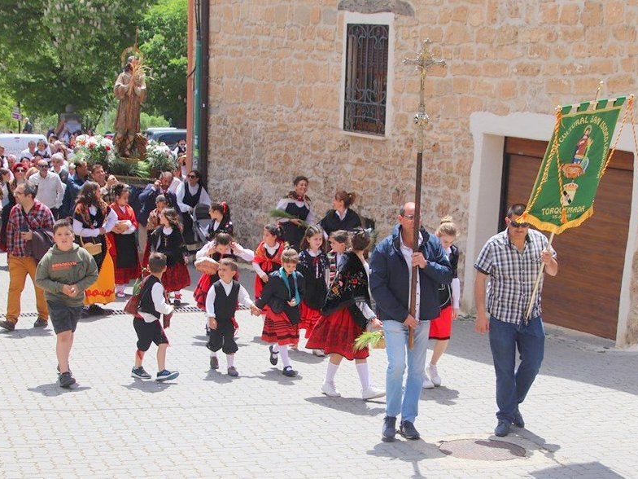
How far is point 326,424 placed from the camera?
8446mm

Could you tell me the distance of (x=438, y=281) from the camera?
7885 mm

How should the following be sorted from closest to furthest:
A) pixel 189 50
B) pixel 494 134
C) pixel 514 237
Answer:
1. pixel 514 237
2. pixel 494 134
3. pixel 189 50

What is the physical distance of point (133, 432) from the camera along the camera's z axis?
809 cm

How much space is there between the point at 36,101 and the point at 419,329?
30.4m

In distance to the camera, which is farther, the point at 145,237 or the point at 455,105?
the point at 145,237

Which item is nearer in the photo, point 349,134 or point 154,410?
point 154,410

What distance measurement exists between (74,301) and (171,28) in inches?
1094

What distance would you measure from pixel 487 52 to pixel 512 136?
3.35ft

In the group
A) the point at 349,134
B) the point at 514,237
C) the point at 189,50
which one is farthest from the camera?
the point at 189,50

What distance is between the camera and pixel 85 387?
371 inches

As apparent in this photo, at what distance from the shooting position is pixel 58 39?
103ft

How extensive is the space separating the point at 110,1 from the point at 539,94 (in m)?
22.1

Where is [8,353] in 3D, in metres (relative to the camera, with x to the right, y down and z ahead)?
(-3.09, 1.13, 10.70)

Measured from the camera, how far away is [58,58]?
111 ft

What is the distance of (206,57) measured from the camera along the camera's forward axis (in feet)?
58.5

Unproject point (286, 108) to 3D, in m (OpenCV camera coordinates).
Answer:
(-0.50, -1.96, 16.20)

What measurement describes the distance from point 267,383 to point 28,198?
383cm

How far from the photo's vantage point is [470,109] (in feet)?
41.8

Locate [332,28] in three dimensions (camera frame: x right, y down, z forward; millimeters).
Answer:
(188, -2956, 15097)

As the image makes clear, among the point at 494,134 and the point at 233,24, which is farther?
the point at 233,24

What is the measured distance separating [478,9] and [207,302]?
202 inches

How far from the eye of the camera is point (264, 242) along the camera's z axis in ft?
37.4
